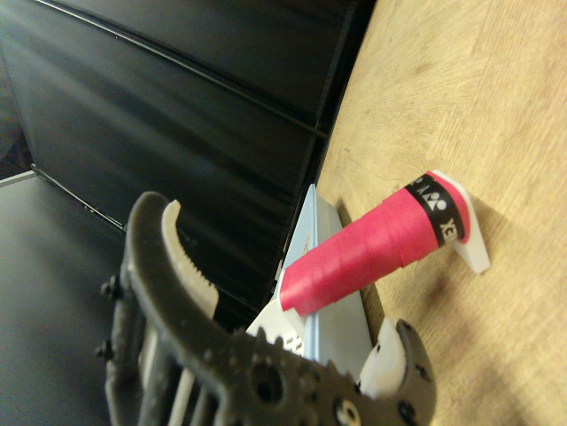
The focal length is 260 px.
From the camera, how far is the spot at (x=320, y=133)? A rough figure will do.
I'd say 25 inches.

